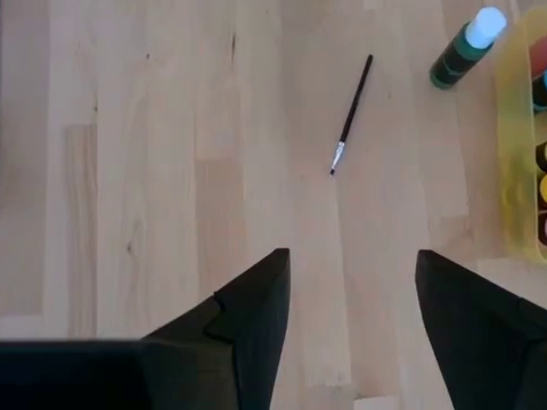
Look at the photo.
The fingertips would draw even with the thin dark brush seen at (x=351, y=113) after a forward move of 30.5cm.
In the wrist view, the vertical jog that puts the tool tip in line with the thin dark brush seen at (x=351, y=113) is 0.7cm up.
